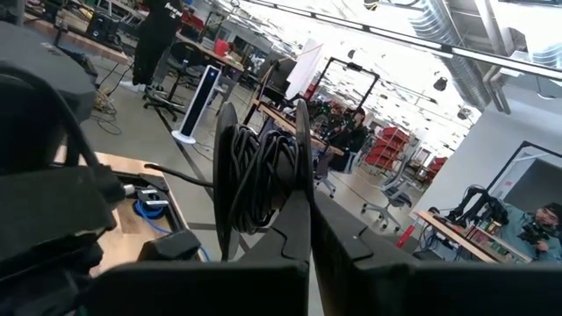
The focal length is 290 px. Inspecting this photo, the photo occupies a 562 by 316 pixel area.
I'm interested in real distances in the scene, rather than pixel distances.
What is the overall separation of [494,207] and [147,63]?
382.3cm

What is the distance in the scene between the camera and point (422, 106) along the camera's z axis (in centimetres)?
476.6

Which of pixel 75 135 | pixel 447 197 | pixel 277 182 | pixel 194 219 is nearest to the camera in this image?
pixel 277 182

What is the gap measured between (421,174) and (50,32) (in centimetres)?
494.0

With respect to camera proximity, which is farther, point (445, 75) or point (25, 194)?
point (445, 75)

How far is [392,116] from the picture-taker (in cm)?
495.0

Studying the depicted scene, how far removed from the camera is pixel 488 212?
2.511 meters

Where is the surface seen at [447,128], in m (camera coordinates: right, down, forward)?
(2.813, -0.457, 4.726)

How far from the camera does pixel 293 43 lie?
16.338 ft

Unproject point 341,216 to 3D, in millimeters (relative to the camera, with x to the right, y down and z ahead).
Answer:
(17, 17, 79)

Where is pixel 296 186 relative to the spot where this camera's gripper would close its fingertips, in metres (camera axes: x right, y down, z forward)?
(-0.004, -0.006, 0.005)

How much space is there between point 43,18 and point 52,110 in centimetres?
185.1

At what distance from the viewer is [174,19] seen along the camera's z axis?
2986mm

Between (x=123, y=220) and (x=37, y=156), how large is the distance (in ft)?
1.423

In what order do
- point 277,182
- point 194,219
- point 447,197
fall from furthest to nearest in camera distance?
point 447,197 → point 194,219 → point 277,182

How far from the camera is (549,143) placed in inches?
145.80

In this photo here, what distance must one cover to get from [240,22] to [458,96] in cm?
389.9

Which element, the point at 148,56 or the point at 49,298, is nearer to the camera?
the point at 49,298

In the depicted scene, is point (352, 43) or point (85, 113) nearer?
point (85, 113)

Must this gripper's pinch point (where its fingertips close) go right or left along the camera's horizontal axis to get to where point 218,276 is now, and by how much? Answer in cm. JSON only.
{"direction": "left", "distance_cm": 1.8}

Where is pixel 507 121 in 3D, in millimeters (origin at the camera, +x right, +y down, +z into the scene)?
(3333, -500, 4096)

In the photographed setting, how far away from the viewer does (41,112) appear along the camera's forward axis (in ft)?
0.487

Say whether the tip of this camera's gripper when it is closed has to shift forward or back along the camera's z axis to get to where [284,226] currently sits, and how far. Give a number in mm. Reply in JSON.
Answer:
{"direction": "back", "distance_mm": 36}

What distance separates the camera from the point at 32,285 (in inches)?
5.41

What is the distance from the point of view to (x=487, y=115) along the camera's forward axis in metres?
4.297

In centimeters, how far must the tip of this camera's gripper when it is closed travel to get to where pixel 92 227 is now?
10.3

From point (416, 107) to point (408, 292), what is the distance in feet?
17.599
